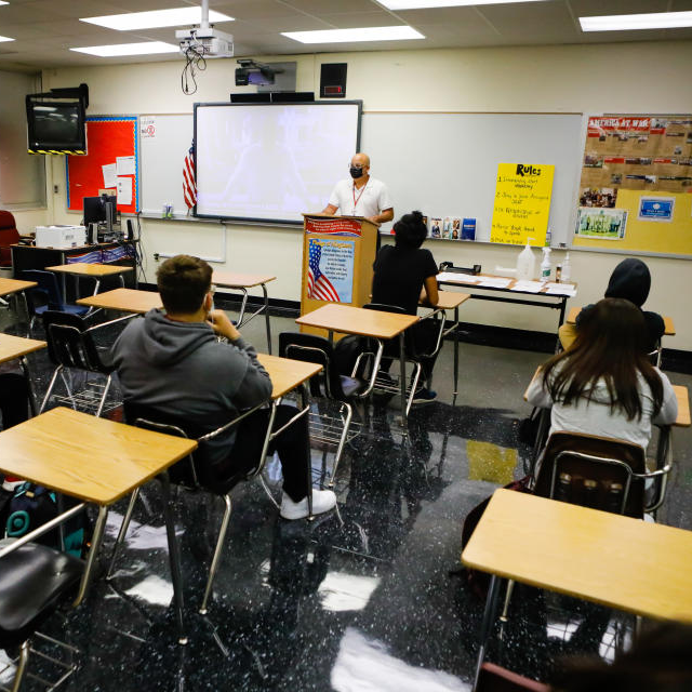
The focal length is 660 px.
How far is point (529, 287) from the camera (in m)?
5.46
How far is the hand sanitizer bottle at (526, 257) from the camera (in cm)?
576.6
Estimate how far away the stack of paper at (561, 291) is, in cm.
542.0
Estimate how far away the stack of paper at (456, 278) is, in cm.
571.9
